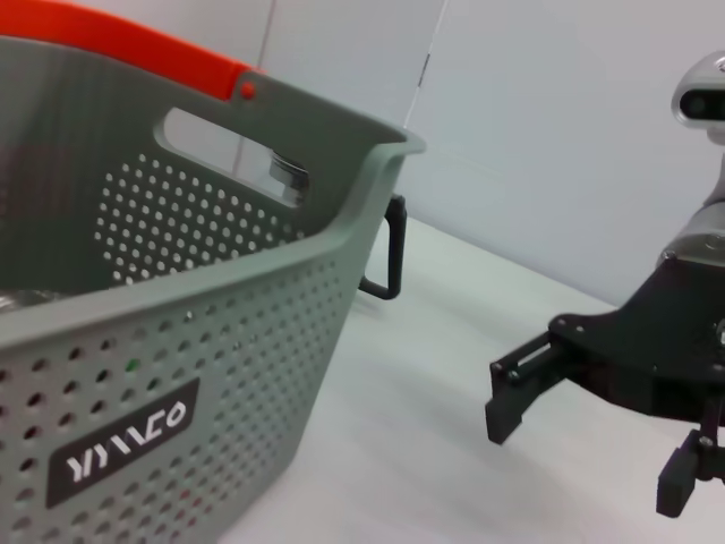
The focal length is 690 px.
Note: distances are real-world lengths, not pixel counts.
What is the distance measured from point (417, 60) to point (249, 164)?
1.122 ft

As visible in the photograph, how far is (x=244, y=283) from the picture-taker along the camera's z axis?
0.221m

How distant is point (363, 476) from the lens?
392 millimetres

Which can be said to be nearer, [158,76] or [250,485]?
[250,485]

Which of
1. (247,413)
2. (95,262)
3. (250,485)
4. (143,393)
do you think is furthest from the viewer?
(95,262)

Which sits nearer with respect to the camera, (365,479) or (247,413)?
(247,413)

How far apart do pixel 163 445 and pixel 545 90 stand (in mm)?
734

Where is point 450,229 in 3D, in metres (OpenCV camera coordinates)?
(0.128, -0.063, 0.926)

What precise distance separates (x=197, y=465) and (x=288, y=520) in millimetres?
102

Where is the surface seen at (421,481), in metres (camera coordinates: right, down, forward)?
(0.039, 0.119, 0.403)

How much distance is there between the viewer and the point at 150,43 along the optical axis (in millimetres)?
405

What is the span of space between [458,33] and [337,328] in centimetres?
64.9

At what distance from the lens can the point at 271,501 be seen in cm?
35.2

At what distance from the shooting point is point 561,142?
2.771 ft

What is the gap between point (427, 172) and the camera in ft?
3.040

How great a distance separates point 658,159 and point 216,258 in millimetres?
595

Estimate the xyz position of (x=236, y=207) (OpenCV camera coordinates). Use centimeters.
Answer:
(-6.9, -4.0, 40.0)

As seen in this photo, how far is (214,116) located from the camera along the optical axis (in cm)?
39.5

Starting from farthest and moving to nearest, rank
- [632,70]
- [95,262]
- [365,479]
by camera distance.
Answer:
1. [632,70]
2. [95,262]
3. [365,479]

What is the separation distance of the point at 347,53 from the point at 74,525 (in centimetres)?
58.5

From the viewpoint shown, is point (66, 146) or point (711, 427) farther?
point (66, 146)

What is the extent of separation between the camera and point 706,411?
0.292 m

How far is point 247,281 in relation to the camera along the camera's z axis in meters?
0.219
